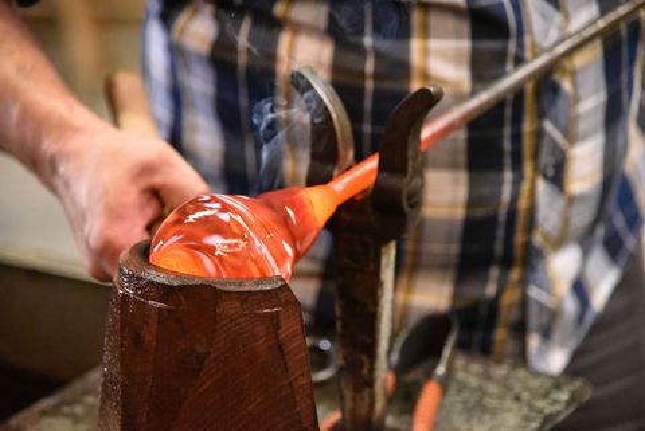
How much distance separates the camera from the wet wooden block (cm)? 87cm
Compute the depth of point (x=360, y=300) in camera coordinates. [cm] 109cm
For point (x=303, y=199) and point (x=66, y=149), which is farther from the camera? point (x=66, y=149)
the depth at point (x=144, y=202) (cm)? 119cm
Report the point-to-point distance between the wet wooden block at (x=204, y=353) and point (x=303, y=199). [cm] 18cm
